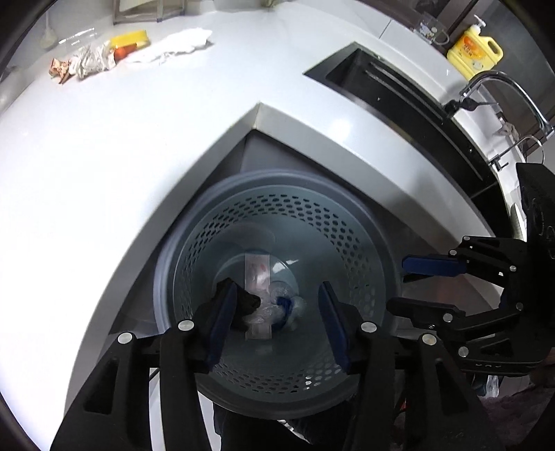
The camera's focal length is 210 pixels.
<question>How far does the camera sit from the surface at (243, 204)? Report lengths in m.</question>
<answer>Approximately 0.248 m.</answer>
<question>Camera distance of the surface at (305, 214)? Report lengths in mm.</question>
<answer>Maybe 291 mm.</answer>
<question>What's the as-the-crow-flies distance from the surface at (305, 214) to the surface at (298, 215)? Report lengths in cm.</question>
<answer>They're about 1.3 cm apart.</answer>
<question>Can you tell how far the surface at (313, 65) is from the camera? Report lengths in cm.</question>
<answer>Around 23.0 cm.</answer>
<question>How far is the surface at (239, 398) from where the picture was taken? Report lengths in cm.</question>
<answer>The depth is 15.2 cm.</answer>
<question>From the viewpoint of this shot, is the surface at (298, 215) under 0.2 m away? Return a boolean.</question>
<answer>false</answer>
